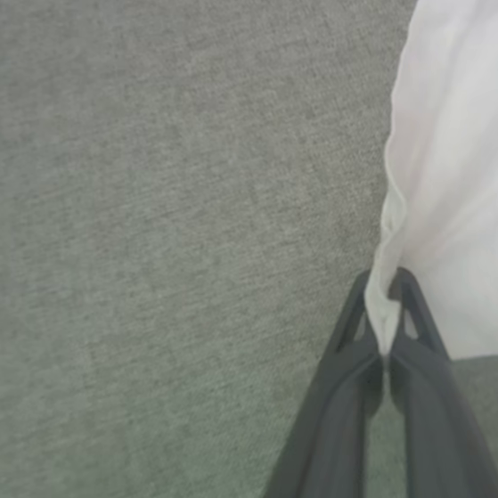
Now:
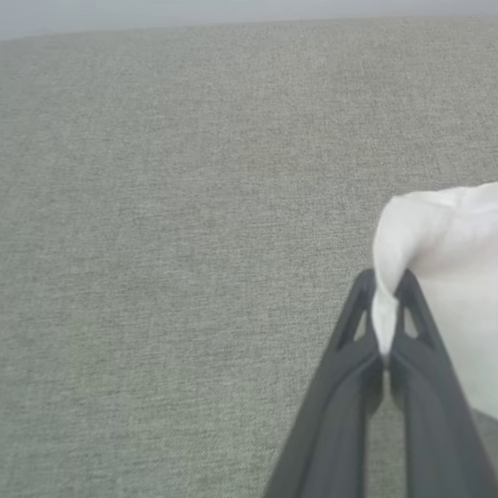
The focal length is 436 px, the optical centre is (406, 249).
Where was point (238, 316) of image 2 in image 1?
[46, 365]
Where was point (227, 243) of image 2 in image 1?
[3, 241]
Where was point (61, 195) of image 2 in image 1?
out of view
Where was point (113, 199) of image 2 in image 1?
out of view
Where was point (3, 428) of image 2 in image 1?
out of view
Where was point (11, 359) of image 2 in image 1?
out of view
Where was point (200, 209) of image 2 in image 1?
out of view
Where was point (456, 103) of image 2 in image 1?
out of view
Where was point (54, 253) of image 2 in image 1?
out of view
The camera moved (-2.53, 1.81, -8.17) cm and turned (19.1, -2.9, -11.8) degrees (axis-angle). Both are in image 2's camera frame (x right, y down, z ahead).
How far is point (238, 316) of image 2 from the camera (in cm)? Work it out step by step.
Match in image 1: (46, 365)
Lens distortion: too large to triangulate
Depth by eye ≈ 18.4 cm
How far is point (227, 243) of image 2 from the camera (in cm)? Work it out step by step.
Match in image 1: (3, 241)
Lens distortion: too large to triangulate
Depth by eye ≈ 20.4 cm
